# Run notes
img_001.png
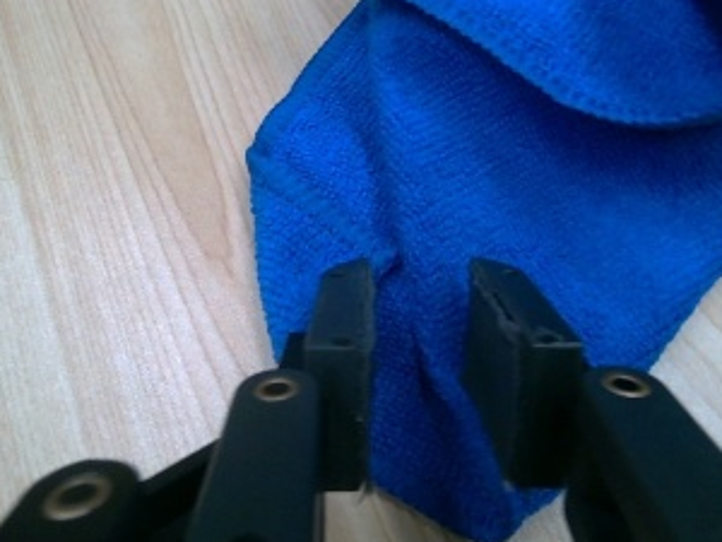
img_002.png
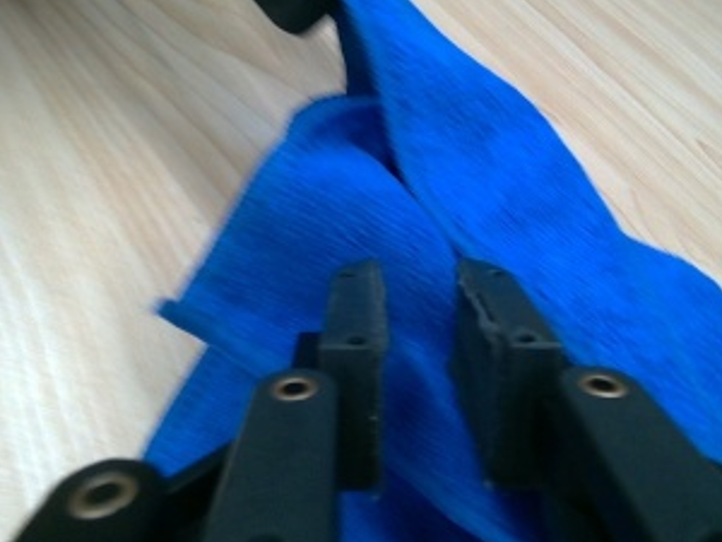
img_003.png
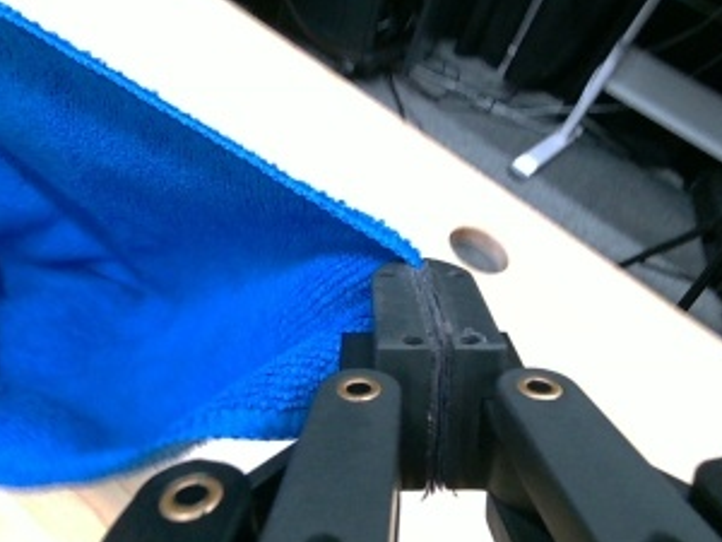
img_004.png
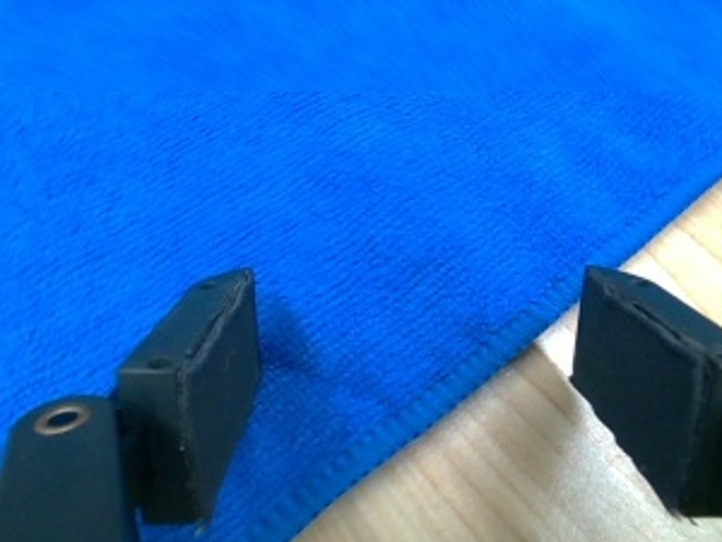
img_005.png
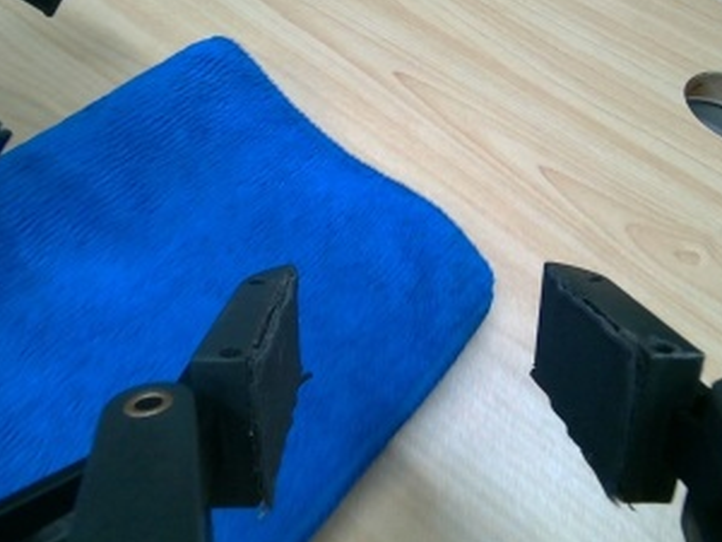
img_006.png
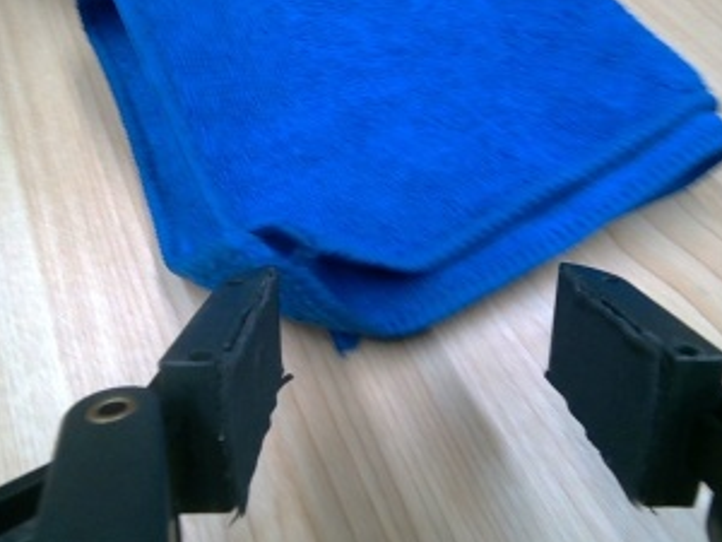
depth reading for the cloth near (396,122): 148 mm
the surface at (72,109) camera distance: 165 mm
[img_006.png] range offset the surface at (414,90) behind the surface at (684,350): 85 mm
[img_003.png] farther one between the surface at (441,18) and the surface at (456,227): the surface at (441,18)
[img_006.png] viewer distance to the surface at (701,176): 150 mm
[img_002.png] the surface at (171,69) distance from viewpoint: 198 mm
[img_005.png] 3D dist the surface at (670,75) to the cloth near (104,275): 256 mm
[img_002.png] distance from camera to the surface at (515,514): 86 mm
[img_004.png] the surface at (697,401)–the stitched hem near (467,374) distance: 51 mm
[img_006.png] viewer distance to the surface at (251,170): 141 mm
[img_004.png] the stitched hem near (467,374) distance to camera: 110 mm
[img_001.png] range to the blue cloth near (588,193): 110 mm
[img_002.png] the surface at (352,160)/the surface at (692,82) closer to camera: the surface at (352,160)
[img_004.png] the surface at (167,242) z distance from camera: 105 mm
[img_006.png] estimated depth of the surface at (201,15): 163 mm
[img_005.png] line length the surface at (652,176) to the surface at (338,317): 143 mm
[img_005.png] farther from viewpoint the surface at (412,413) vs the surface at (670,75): the surface at (670,75)
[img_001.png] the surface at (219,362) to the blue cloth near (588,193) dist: 86 mm
